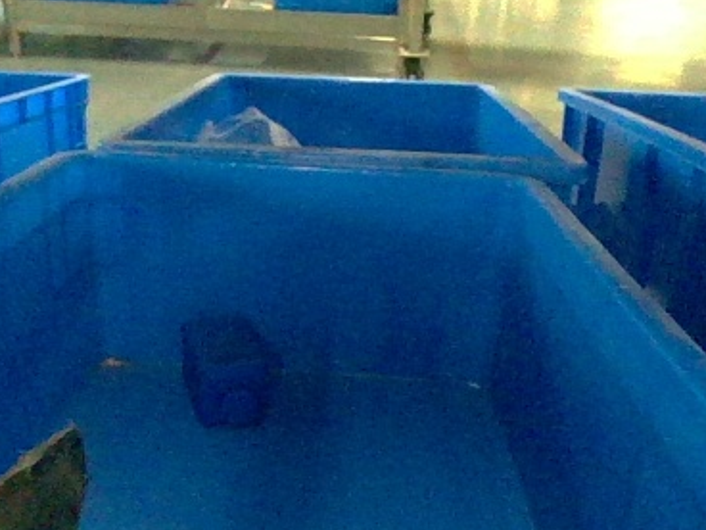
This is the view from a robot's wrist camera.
Question: Depth-wise, which is further back, point (70, 446) or the large blue plastic bin at (632, 409)?
Answer: large blue plastic bin at (632, 409)

Question: Measure the large blue plastic bin at (632, 409) to point (70, 446), straight line. Report lengths in centimeters.
Answer: 23.8

Question: Quick one: depth of point (233, 511) in centimeters?
Answer: 42.1

Question: Check if point (139, 523) is closer to camera than point (290, 350). True or false?
Answer: true

